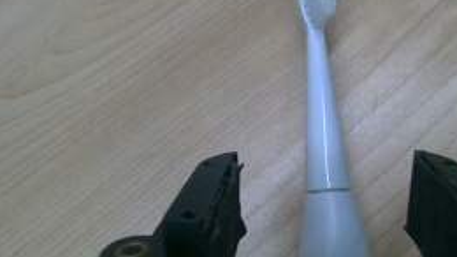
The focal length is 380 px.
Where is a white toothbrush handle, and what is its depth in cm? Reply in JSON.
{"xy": [326, 176], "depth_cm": 12.5}
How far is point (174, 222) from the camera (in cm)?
7.2
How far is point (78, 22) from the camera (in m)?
0.168
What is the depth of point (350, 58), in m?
0.147
